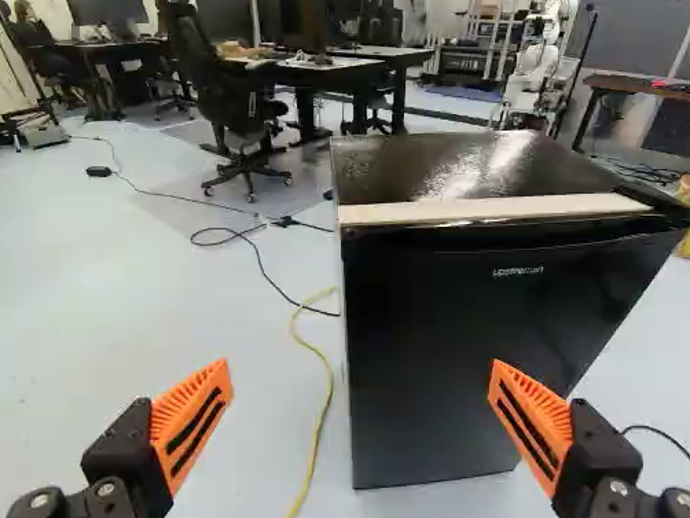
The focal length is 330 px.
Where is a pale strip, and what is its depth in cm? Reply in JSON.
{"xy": [498, 208], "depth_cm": 44.3}
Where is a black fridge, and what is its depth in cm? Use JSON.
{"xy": [484, 353], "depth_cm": 55.6}
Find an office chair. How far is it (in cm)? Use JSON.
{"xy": [238, 107], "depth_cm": 182.8}
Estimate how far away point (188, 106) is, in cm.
451.4
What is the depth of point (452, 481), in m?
0.909
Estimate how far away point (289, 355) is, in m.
1.239
